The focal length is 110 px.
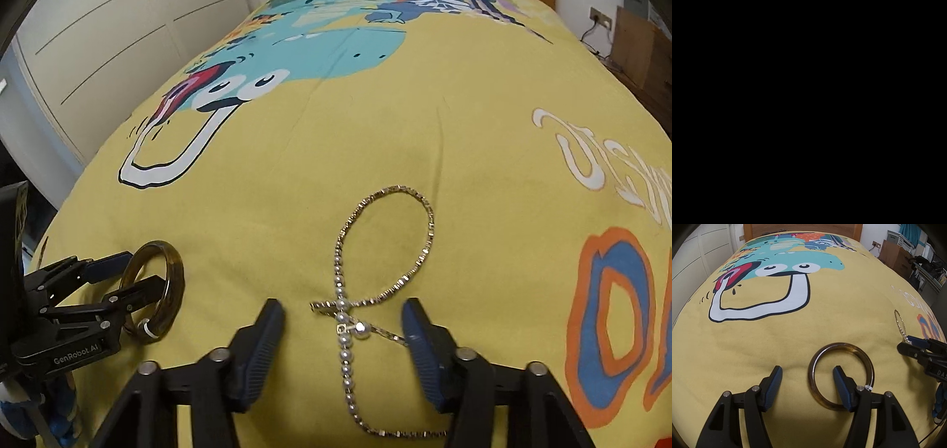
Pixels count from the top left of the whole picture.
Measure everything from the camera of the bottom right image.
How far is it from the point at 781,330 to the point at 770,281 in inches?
4.98

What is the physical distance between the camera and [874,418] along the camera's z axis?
7.8cm

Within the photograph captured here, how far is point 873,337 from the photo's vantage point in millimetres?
122

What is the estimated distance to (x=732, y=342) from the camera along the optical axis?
11.7 cm

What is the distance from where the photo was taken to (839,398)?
0.295 feet

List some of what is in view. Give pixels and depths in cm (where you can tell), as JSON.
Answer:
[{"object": "dresser", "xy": [897, 256]}, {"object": "dark amber bangle", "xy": [845, 345]}, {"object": "wooden headboard", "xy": [802, 229]}, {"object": "yellow bedspread", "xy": [792, 334], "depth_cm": 12.3}]

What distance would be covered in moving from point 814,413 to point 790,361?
0.195 feet

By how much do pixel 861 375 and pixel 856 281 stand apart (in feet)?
0.667

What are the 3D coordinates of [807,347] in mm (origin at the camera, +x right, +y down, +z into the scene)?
(0, 8, 115)

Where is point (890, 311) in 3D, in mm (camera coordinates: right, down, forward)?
(157, -54, 150)

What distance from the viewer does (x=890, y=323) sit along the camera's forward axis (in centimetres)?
13.6

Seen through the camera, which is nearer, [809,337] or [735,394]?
[735,394]

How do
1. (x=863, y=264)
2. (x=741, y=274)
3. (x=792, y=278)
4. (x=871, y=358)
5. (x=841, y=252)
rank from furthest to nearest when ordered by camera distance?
(x=841, y=252)
(x=863, y=264)
(x=741, y=274)
(x=792, y=278)
(x=871, y=358)

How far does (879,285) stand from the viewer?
0.690 ft

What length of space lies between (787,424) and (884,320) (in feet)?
0.638

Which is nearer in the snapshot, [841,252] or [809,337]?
[809,337]

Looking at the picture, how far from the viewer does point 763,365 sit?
10.5 centimetres

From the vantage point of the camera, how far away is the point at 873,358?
109mm
